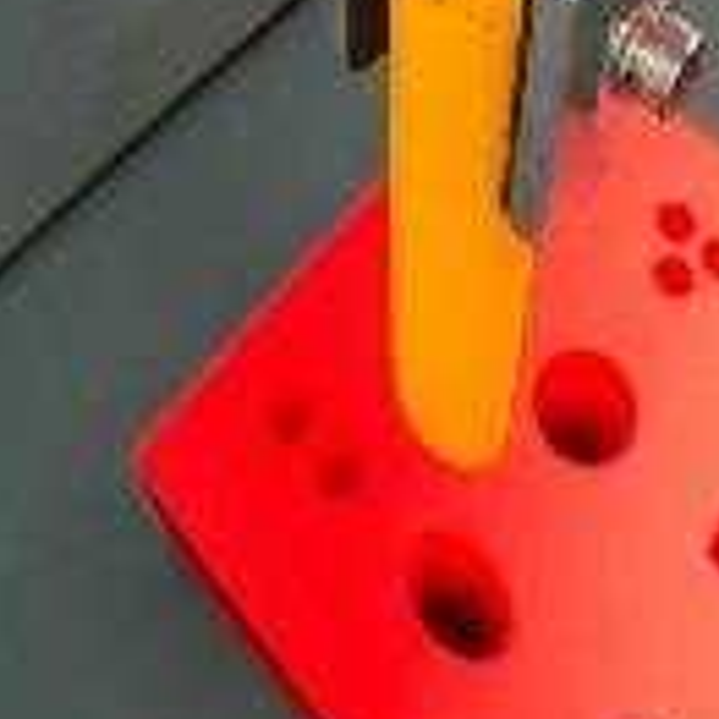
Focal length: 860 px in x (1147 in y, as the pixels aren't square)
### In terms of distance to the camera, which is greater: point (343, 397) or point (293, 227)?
point (293, 227)

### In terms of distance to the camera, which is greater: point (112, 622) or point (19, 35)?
point (19, 35)

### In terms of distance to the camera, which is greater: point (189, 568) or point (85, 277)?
point (85, 277)

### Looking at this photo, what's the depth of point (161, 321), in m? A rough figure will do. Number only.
0.39

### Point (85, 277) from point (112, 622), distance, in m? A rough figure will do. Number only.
0.13

